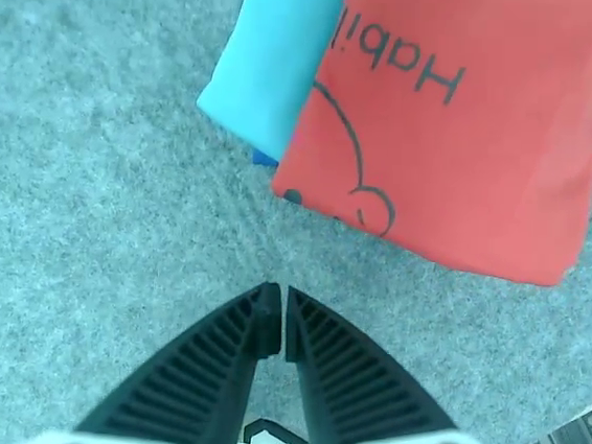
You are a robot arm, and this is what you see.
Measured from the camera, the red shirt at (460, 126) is 7.9 inches away.
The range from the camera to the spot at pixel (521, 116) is 7.6 inches.
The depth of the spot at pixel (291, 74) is 8.6 inches.
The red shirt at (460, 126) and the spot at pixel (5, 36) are 9.2 inches apart.
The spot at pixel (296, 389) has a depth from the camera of 10.7 inches.
